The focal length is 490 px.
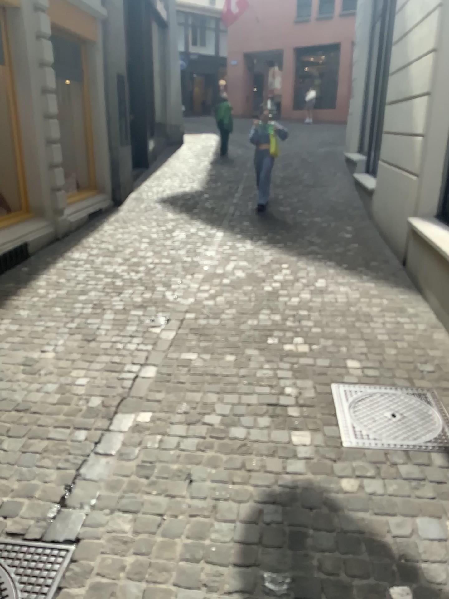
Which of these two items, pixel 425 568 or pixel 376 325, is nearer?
pixel 425 568

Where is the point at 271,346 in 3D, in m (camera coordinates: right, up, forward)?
(0.34, -0.38, 3.47)

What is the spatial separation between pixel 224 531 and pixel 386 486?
2.44 ft

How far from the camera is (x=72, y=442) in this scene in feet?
8.05

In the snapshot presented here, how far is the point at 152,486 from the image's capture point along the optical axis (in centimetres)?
216

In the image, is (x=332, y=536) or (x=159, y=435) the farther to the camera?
(x=159, y=435)

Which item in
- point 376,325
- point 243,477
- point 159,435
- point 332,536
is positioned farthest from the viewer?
point 376,325

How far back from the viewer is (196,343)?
3.51m

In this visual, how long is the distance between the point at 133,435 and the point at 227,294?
6.99 ft

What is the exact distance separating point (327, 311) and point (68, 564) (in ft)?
9.15

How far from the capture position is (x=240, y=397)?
284 cm

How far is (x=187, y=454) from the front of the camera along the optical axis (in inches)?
93.4

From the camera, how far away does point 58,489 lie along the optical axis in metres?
2.14

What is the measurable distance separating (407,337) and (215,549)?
2.27 m

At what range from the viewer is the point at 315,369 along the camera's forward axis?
3.14 m

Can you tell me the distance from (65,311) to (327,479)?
2.66 metres

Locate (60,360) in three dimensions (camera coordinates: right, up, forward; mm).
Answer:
(-1082, -448, 3246)

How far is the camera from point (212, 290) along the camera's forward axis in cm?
458

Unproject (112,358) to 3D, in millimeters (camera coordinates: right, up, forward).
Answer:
(-751, -439, 3293)

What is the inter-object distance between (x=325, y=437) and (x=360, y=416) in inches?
11.4

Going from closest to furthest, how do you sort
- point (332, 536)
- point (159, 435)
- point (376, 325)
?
1. point (332, 536)
2. point (159, 435)
3. point (376, 325)

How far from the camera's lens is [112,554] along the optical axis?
5.98ft

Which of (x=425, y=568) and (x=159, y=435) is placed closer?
(x=425, y=568)
